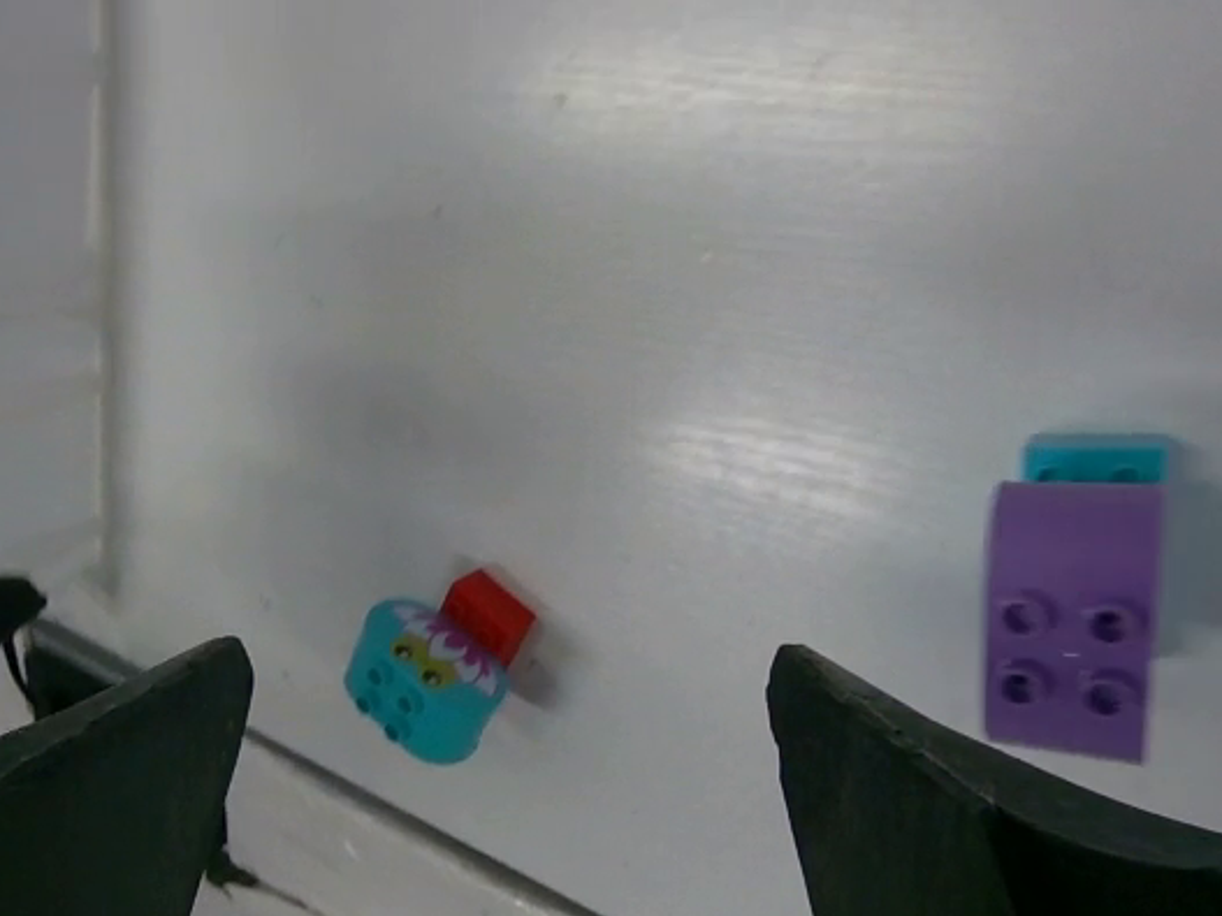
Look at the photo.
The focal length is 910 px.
The cyan lego seen at (418,675) lies at roughly 33.7 centimetres from the camera.
A string stretched from the purple lego seen at (1072,548) to the cyan lego seen at (418,675) would measure 22.1 centimetres.
The span of the cyan lego seen at (418,675) from edge to edge is 5.8 centimetres.
